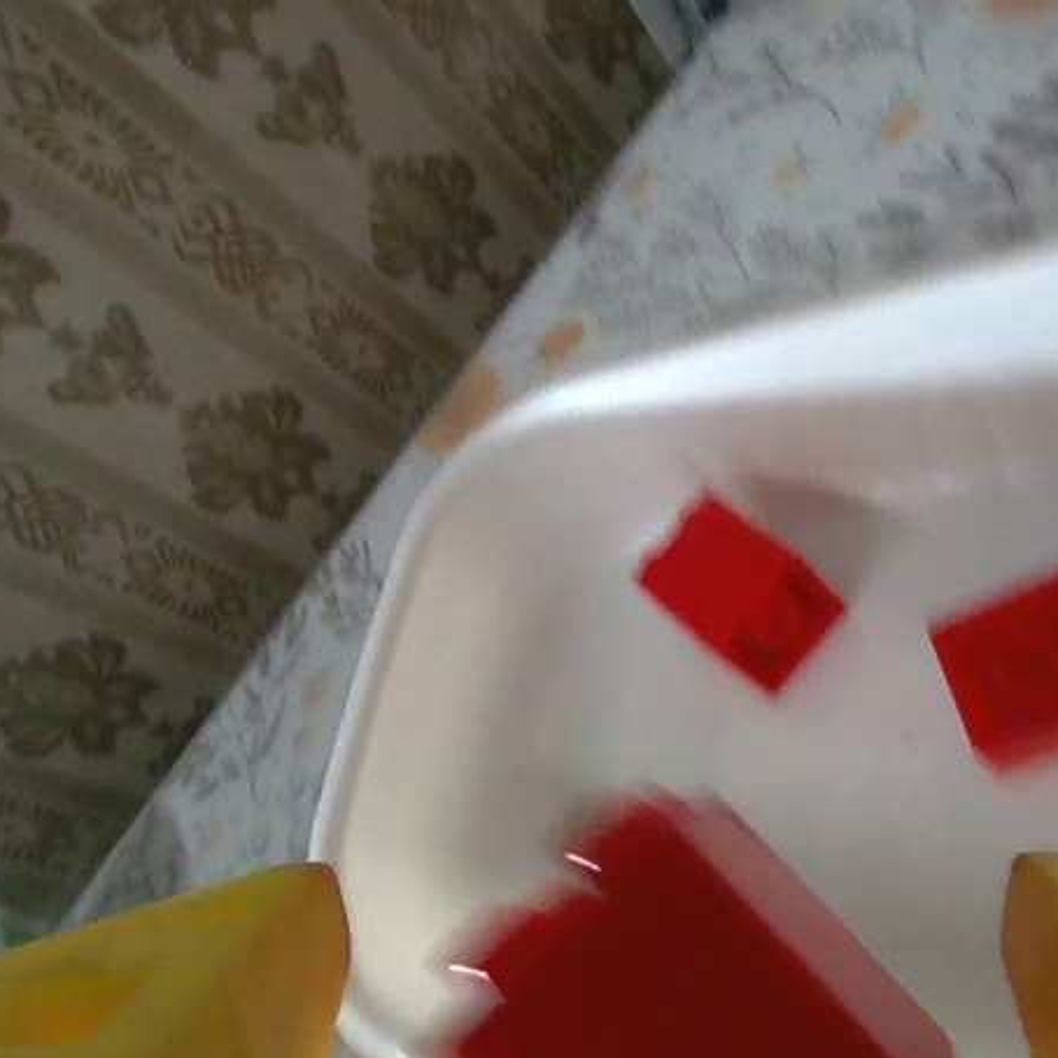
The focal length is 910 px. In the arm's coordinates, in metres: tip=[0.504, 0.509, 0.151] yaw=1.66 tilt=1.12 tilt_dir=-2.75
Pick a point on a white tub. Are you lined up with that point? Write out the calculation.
White tub: pixel (448, 537)
Where the gripper would land if lowered vertically: (996, 1028)
Gap right in the image ≈ -0.106 m
Gap up in the image ≈ 0.124 m
Image right, in the arm's axes = (cos(yaw), sin(yaw)) = (cos(1.66), sin(1.66)) = (-0.089, 0.996)
Image up, in the arm's axes = (-sin(yaw), cos(yaw)) = (-0.996, -0.089)
Move = gap right * image right + gap up * image up = -0.106 * (-0.089, 0.996) + 0.124 * (-0.996, -0.089) = (-0.114, -0.117) m
New position = tip + move = (0.504, 0.509) + (-0.114, -0.117) = (0.390, 0.392) m
Distance to move = sqrt((-0.114)^2 + (-0.117)^2) = 0.163 m
Lined up (within 0.02 m)? 0.163 >= 0.02, so no
